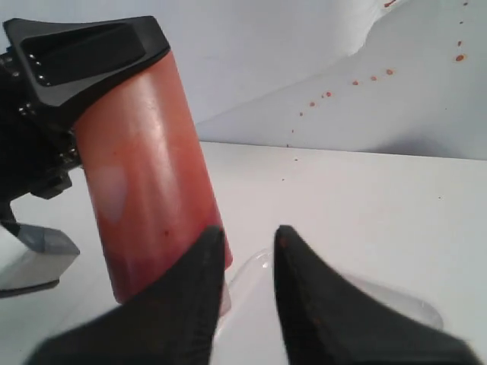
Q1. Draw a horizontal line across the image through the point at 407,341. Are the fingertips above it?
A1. Yes.

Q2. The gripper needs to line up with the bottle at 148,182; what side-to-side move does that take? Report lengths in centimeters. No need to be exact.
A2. Roughly 4 centimeters to the left.

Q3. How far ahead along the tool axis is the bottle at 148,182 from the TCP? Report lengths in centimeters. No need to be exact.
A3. Approx. 6 centimeters.

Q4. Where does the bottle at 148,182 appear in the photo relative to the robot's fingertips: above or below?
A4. The bottle at 148,182 appears above the robot's fingertips in the photo.

